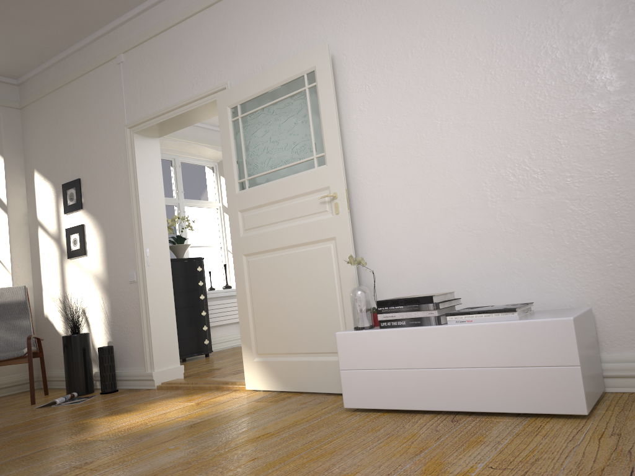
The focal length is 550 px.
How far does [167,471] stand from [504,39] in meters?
2.67

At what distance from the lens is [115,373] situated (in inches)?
184

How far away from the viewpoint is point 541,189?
2.85 meters

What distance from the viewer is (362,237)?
136 inches

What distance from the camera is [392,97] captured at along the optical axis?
3.34 m

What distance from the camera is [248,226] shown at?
388cm

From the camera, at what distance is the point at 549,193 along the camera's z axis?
111 inches

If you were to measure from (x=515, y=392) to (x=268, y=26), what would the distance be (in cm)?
293

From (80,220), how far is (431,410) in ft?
13.0

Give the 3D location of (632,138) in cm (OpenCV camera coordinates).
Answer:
(140, -48, 262)

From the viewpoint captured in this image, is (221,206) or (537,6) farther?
(221,206)

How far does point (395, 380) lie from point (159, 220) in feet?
9.63

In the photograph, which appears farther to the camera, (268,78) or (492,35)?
(268,78)

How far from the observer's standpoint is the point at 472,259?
3.05 metres

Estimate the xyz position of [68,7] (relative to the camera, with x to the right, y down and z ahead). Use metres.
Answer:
(-2.24, -1.91, 4.53)

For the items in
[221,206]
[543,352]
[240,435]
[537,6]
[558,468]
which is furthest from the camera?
[221,206]

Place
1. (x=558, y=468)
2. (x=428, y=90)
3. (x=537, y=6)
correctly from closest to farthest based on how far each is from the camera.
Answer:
(x=558, y=468)
(x=537, y=6)
(x=428, y=90)

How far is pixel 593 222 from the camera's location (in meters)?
2.71

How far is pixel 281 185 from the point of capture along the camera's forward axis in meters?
3.66

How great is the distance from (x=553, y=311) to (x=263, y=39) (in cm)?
269

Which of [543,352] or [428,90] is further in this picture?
[428,90]

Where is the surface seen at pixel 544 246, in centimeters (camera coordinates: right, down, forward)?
(106, 4, 284)

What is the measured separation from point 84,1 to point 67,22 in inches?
15.9
